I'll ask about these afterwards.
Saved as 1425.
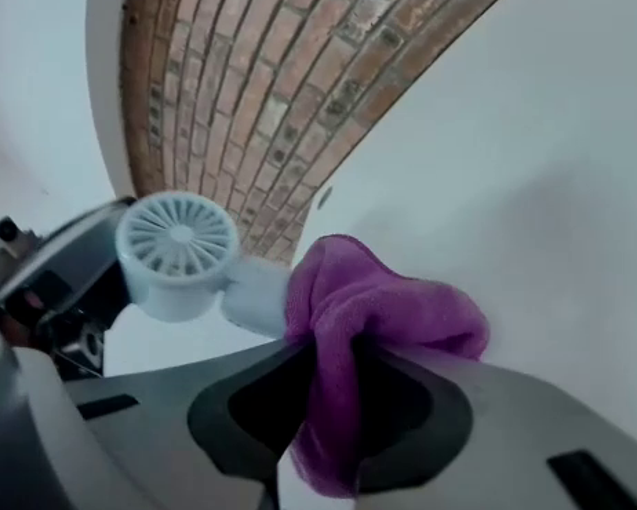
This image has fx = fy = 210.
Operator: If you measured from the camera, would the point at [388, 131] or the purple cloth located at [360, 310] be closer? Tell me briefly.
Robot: The purple cloth located at [360, 310], I think.
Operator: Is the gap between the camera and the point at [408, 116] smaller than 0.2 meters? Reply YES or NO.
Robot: NO
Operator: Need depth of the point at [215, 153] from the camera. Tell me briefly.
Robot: The point at [215, 153] sits about 0.55 meters away.
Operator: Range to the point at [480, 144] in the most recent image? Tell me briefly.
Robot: Roughly 0.13 meters from the viewpoint.
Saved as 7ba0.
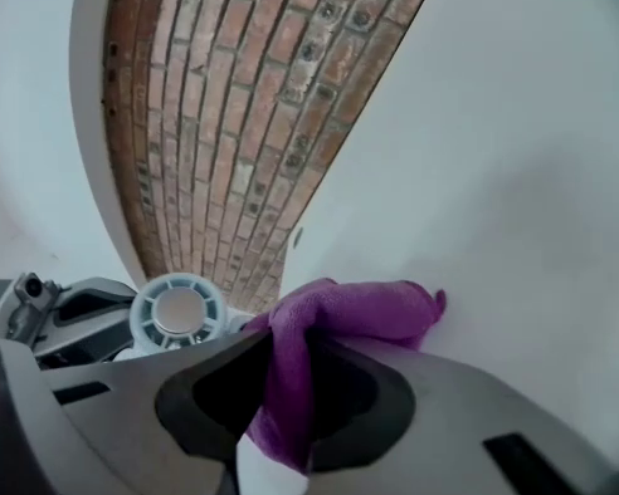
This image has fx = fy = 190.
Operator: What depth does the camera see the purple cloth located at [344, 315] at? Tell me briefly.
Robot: 0.10 meters from the camera.
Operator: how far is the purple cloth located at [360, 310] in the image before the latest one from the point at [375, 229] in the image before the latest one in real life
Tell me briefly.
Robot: About 0.16 meters.
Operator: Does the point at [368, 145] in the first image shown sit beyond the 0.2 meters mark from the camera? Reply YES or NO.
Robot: YES
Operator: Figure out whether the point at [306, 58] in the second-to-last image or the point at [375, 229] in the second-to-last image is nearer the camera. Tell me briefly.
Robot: The point at [375, 229] in the second-to-last image is the nearer one.
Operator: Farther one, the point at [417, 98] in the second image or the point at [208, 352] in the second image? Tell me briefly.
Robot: The point at [417, 98] in the second image, by depth.
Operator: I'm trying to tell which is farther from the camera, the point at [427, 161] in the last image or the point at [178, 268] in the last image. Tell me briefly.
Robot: The point at [178, 268] in the last image is deeper.
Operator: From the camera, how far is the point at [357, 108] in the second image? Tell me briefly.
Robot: Its depth is about 0.35 meters.
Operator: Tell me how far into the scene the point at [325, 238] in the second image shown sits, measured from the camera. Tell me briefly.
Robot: Approximately 0.35 meters.
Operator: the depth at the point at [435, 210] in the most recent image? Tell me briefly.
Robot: Depth: 0.15 meters.
